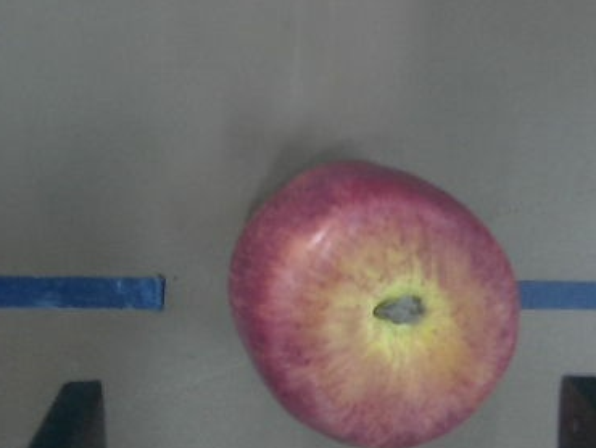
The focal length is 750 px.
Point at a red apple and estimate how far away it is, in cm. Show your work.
Position in the image: (372, 292)
Edge pixels: (277, 398), (466, 209)
Apparent size = √((466 - 277)² + (398 - 209)²) = 267 px
Actual size ≈ 7.2 cm
Distance from the camera = focal length · actual size / apparent size = 750 · 7.2 / 267 = 20.2 cm
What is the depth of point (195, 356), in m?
0.247
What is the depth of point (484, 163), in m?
0.257
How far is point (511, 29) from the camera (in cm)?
25.4
